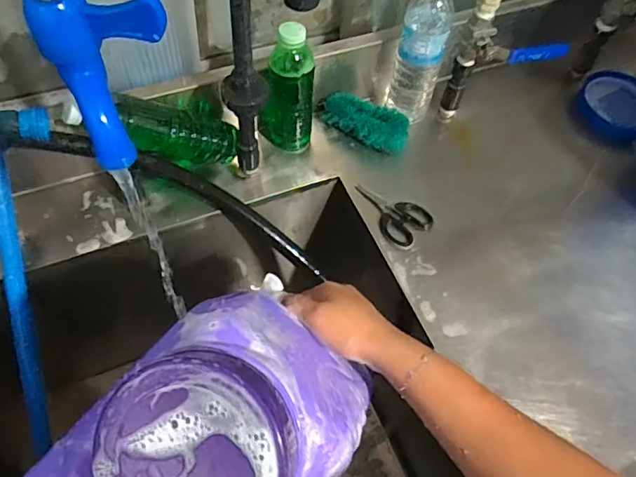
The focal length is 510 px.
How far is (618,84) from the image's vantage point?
803mm

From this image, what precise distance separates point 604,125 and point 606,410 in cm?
43.9

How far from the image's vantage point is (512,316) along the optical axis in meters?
0.597

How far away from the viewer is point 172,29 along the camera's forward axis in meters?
0.599

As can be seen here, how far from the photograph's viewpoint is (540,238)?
66.1 cm

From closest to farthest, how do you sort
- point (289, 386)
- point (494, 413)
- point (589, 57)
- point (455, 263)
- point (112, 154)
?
point (112, 154)
point (289, 386)
point (494, 413)
point (455, 263)
point (589, 57)

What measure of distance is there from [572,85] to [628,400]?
49.3 centimetres

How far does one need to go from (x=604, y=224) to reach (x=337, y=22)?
48.5 centimetres

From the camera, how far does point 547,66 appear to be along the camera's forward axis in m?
0.821

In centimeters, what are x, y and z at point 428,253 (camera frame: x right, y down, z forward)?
(13.7, 1.9, 63.8)

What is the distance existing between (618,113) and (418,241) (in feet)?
1.370

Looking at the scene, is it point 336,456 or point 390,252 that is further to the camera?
point 390,252

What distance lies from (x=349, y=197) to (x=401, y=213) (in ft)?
0.239

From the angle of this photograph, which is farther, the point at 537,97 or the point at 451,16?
the point at 537,97

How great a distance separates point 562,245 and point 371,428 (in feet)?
1.426

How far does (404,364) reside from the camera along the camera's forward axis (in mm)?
407

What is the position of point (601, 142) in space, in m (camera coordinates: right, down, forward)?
(0.433, -0.146, 0.779)

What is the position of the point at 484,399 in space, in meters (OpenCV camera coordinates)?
(0.127, 0.122, 0.389)

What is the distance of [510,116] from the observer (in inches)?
31.54

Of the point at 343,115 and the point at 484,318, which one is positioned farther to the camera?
the point at 343,115

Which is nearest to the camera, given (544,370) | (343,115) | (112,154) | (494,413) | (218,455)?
(112,154)

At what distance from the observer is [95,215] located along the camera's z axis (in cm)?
63.8

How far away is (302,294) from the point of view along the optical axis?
0.459 metres
